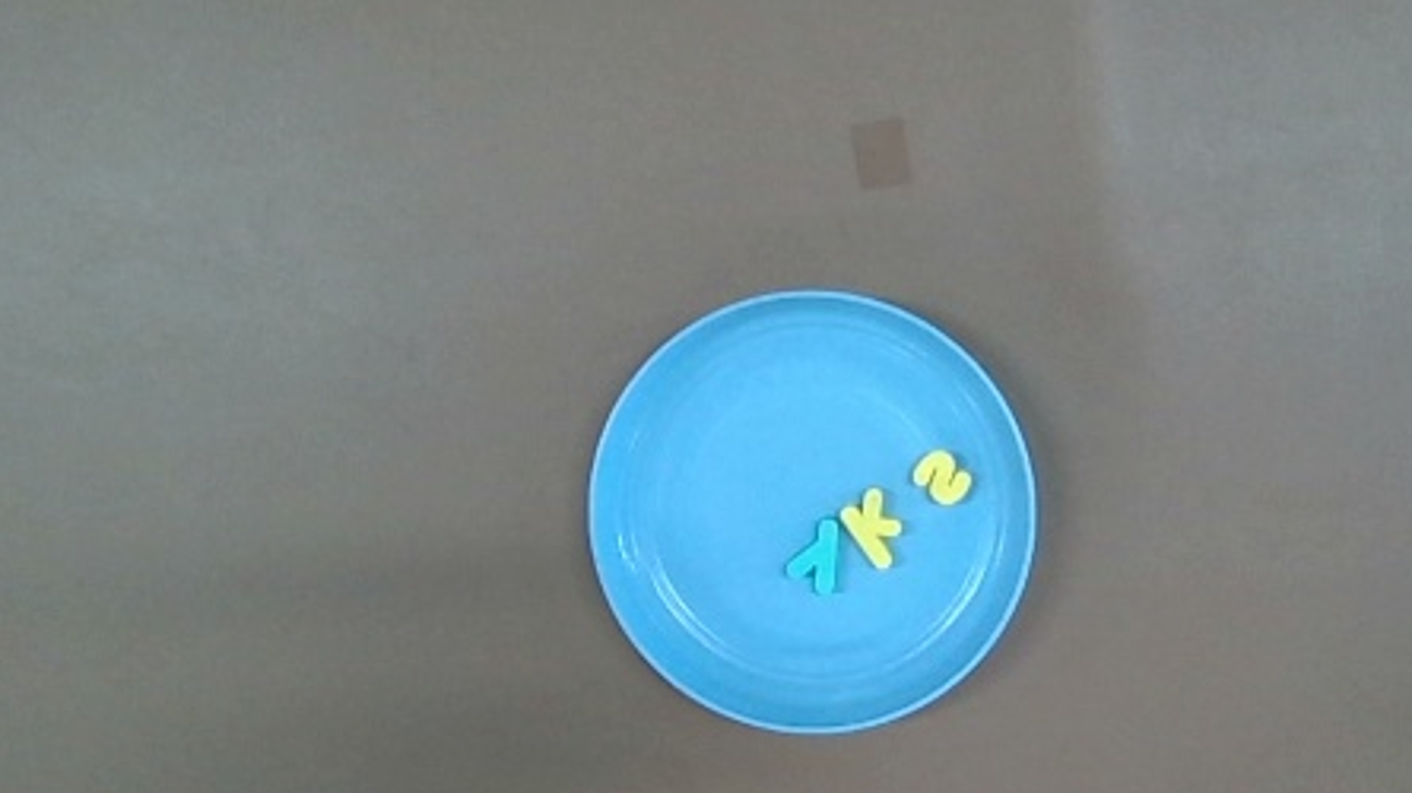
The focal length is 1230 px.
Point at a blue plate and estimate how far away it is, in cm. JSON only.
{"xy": [788, 407], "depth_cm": 55.7}
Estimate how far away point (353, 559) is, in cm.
57.3
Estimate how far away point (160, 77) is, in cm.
55.6
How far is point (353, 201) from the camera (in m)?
0.559
